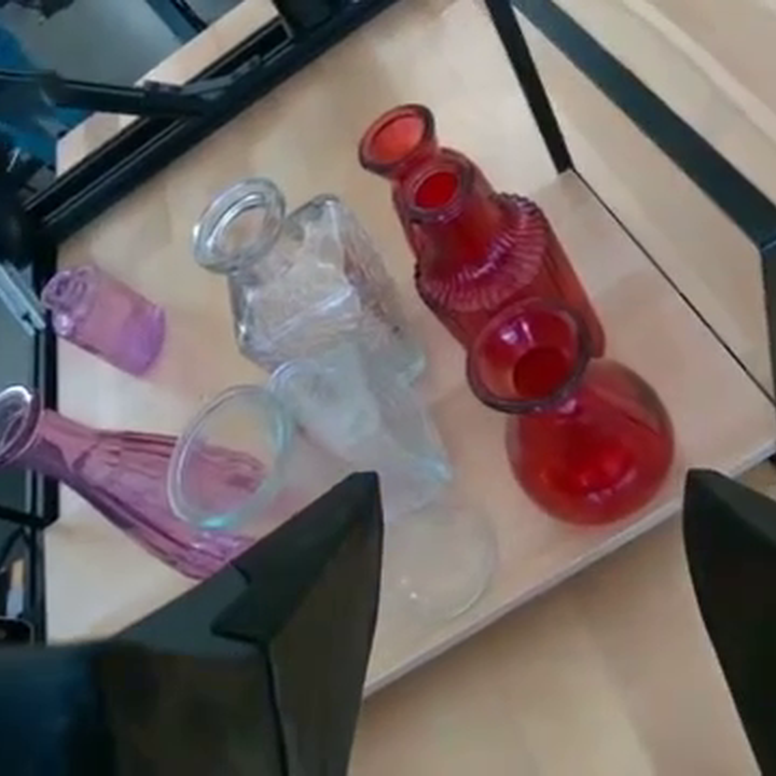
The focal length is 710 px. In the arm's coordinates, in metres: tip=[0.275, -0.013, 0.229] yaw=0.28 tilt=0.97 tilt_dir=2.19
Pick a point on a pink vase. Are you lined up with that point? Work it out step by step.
Pink vase: at (108, 464)
Spot straight below the gripper: (744, 693)
Offset right in the image ≈ -0.223 m
Offset up in the image ≈ 0.084 m
Image right, in the arm's axes = (cos(yaw), sin(yaw)) = (cos(0.28), sin(0.28)) = (0.961, 0.276)
Image up, in the arm's axes = (-sin(yaw), cos(yaw)) = (-0.276, 0.961)
Move = offset right × image right + offset up × image up = -0.223 × (0.961, 0.276) + 0.084 × (-0.276, 0.961) = (-0.237, 0.019) m
Goal = tip + move = (0.275, -0.013) + (-0.237, 0.019) = (0.038, 0.006) m
Length of the move = √((-0.237)² + 0.019²) = 0.238 m
Lined up (within 0.02 m)? 0.238 ≥ 0.02, so no
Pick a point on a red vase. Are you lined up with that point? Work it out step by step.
Red vase: at (591, 440)
Spot straight below the gripper: (744, 693)
Offset right in the image ≈ -0.027 m
Offset up in the image ≈ 0.079 m
Image right, in the arm's axes = (cos(yaw), sin(yaw)) = (cos(0.28), sin(0.28)) = (0.961, 0.276)
Image up, in the arm's axes = (-sin(yaw), cos(yaw)) = (-0.276, 0.961)
Move = offset right × image right + offset up × image up = -0.027 × (0.961, 0.276) + 0.079 × (-0.276, 0.961) = (-0.048, 0.068) m
Goal = tip + move = (0.275, -0.013) + (-0.048, 0.068) = (0.227, 0.055) m
Length of the move = √((-0.048)² + 0.068²) = 0.083 m
Lined up (within 0.02 m)? 0.083 ≥ 0.02, so no
